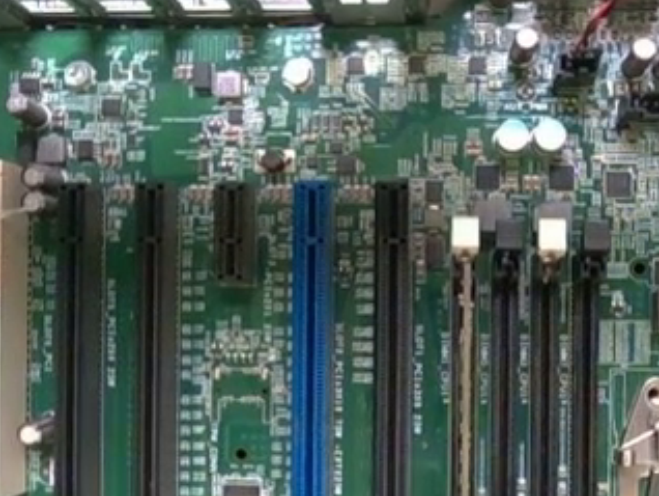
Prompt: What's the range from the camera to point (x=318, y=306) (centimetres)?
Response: 20.6 cm

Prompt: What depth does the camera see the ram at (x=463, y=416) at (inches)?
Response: 7.6 in

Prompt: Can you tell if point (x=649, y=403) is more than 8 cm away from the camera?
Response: yes

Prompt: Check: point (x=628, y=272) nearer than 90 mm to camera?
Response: no

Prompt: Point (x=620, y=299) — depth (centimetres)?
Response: 20.3 cm

